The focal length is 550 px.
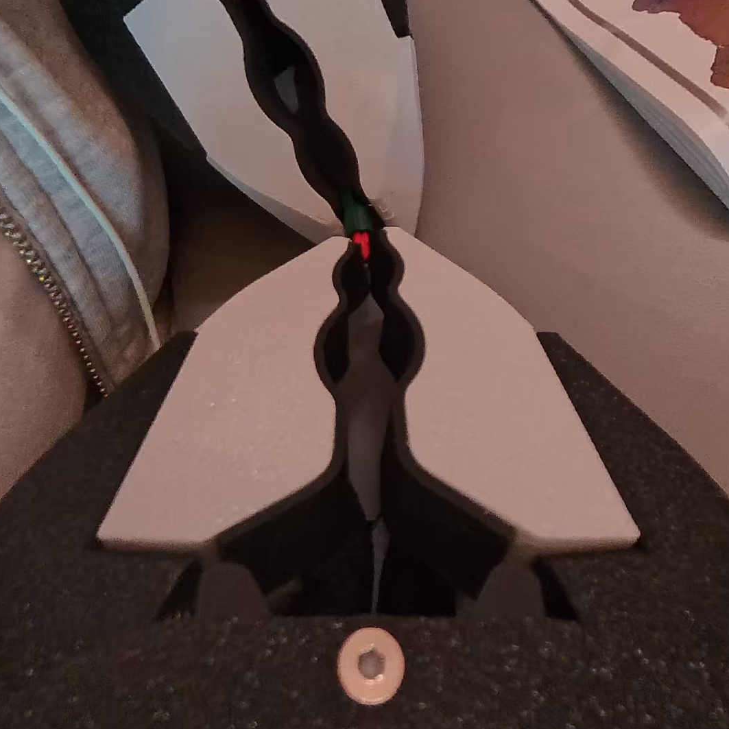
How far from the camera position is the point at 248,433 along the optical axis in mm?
78

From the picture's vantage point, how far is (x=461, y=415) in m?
0.080

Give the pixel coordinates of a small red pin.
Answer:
[363,244]

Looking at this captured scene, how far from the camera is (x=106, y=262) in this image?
15.2 centimetres

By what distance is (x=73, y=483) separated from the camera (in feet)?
0.239

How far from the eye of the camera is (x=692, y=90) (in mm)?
127

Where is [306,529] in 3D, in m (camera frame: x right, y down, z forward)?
(-0.007, 0.020, 0.074)

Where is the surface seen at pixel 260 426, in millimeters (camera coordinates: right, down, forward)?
(-14, 8, 79)

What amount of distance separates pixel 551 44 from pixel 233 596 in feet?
0.573

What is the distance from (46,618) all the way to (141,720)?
1.7cm

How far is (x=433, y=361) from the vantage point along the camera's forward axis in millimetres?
89

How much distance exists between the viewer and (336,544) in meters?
0.081

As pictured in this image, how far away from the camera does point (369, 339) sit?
0.527ft
